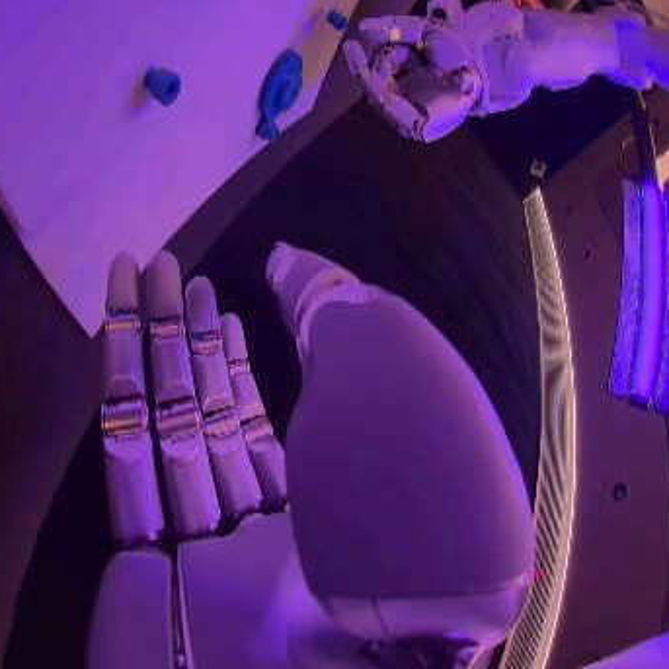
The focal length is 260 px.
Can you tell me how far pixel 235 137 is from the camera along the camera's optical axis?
216 millimetres

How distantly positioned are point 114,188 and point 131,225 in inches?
1.48

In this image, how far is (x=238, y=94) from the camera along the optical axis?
177mm

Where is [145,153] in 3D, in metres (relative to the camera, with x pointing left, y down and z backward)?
(0.112, -0.092, -0.120)

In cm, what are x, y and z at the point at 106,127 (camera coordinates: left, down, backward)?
(10.5, -8.2, -8.0)

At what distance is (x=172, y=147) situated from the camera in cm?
14.2

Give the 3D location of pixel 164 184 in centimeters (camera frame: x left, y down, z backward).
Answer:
(12.3, -9.2, -15.7)

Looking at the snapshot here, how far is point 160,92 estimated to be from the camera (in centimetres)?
8.3

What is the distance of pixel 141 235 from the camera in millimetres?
161

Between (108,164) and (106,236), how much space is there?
0.043m

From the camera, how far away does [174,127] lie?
5.20 inches

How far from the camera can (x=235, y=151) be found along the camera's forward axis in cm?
23.3

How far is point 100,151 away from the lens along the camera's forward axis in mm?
84

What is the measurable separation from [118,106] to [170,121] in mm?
49

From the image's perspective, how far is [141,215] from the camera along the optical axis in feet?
0.489
